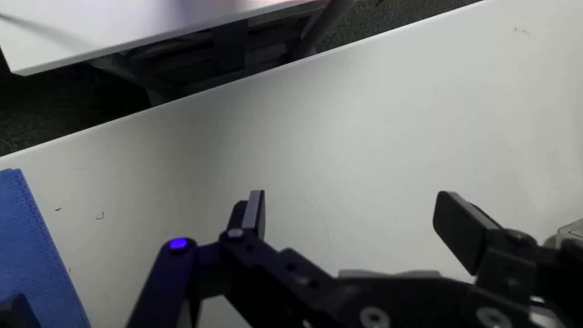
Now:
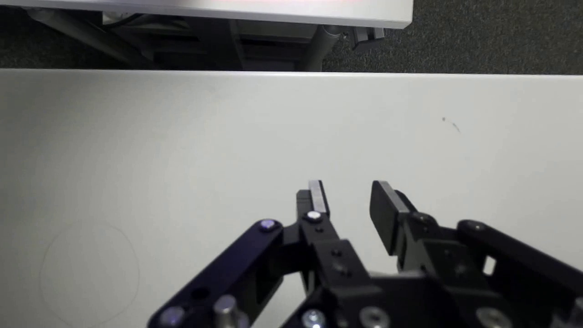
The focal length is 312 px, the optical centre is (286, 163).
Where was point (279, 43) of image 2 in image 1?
[272, 27]
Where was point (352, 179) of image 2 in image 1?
[462, 100]
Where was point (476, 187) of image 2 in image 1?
[554, 75]
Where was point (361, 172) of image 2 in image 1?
[467, 93]
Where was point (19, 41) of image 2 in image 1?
[19, 107]
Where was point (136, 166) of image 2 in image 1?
[299, 146]
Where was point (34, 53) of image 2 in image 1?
[38, 113]
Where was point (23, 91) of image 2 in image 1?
[197, 114]
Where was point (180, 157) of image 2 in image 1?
[330, 127]
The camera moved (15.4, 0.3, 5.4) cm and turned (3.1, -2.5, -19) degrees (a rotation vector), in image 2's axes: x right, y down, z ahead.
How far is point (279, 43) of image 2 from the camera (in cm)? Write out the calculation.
Same point in image 1: (272, 27)
Lens distortion: small
Corrected for the turn = (272, 27) rotated by (-3.1, 2.5, 19) degrees = (327, 51)
Disparity in x = 327 - 279 = 48 px
Pixels from centre = 327 - 286 = 41 px
Depth = (focal length × move right - pixels from centre × move ahead) / disparity = (312 × 15.4 - 41 × 5.4) / 48 = (4804.8 - 221.4) / 48 = 4583.4 / 48 = 95.5 cm
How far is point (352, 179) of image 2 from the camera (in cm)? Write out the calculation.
Same point in image 1: (462, 100)
Lens distortion: small
Corrected for the turn = (462, 100) rotated by (-3.1, 2.5, 19) degrees = (488, 180)
Disparity in x = 488 - 352 = 136 px
Pixels from centre = 488 - 286 = 202 px
Depth = (focal length × move right - pixels from centre × move ahead) / disparity = (312 × 15.4 - 202 × 5.4) / 136 = (4804.8 - 1090.8) / 136 = 3714 / 136 = 27.3 cm
